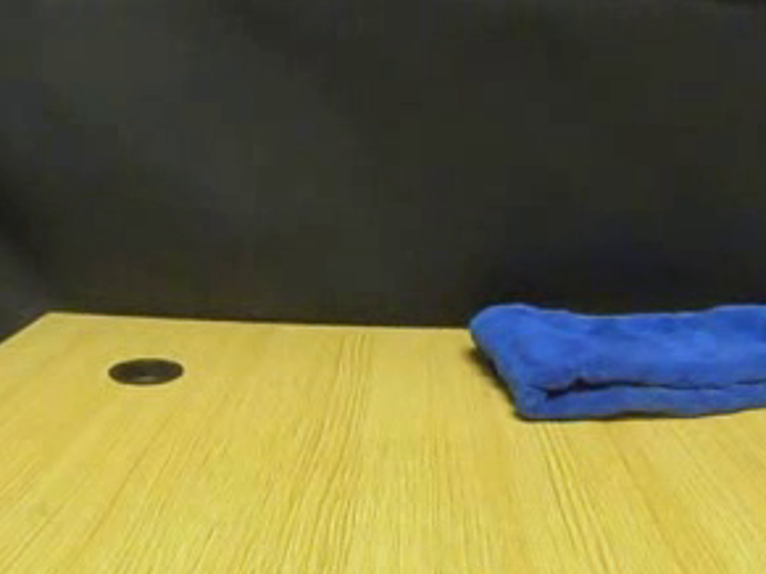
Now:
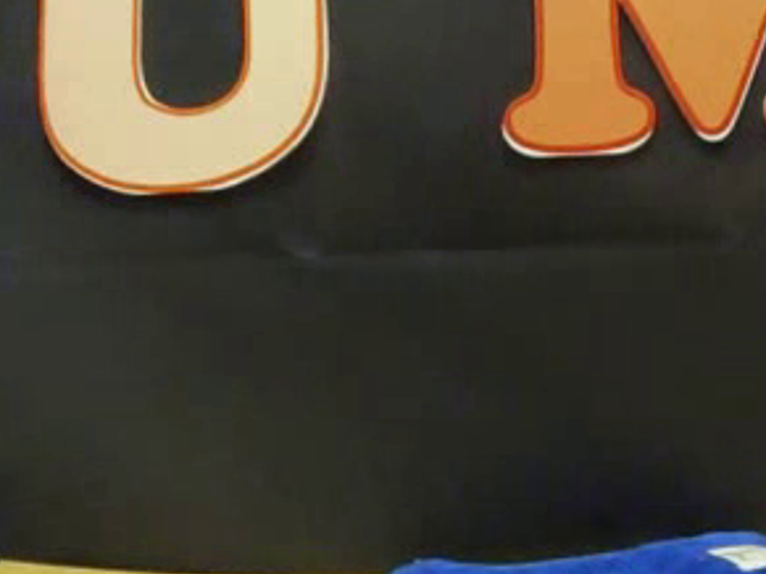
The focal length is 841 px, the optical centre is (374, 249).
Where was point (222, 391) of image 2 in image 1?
[316, 120]
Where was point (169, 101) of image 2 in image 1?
out of view
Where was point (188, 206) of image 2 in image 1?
out of view
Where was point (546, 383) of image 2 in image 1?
[644, 131]
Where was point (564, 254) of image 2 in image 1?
[672, 9]
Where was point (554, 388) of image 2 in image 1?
[651, 137]
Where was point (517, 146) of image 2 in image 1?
out of view
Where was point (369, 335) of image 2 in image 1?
[475, 70]
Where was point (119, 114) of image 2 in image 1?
out of view
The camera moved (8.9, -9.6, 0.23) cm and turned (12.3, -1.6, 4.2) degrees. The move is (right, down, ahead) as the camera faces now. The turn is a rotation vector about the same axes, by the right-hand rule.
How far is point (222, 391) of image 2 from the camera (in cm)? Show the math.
In image 1: (316, 120)
Lens distortion: too large to triangulate
Estimated depth: about 63.8 cm
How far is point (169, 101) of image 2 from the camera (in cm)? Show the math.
In image 1: out of view, so can't triangulate
Estimated depth: about 65.8 cm
